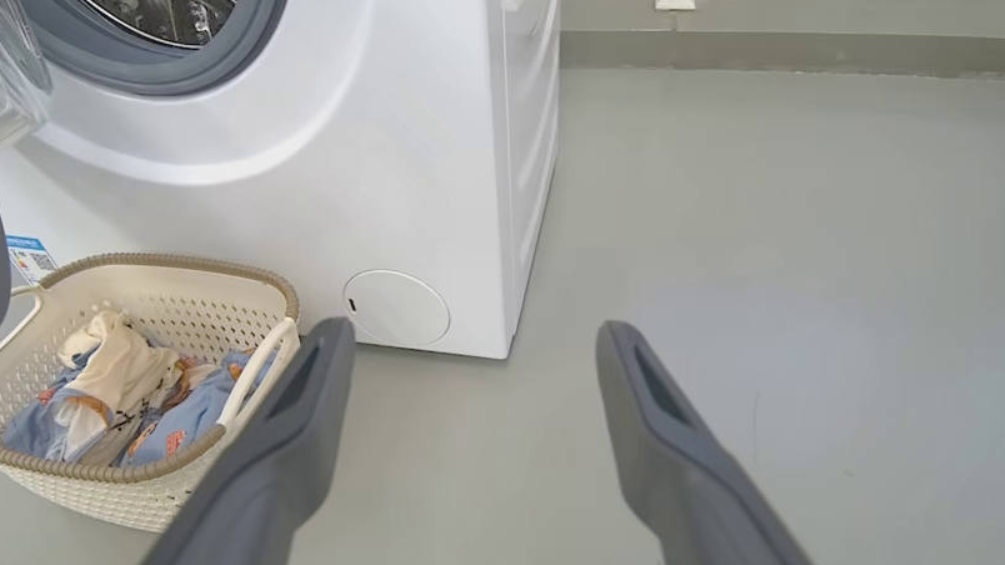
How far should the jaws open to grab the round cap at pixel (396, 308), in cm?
10.1

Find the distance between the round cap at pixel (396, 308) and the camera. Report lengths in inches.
22.5

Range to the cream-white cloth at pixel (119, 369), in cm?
53.1

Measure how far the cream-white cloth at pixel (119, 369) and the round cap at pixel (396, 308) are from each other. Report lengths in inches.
9.7

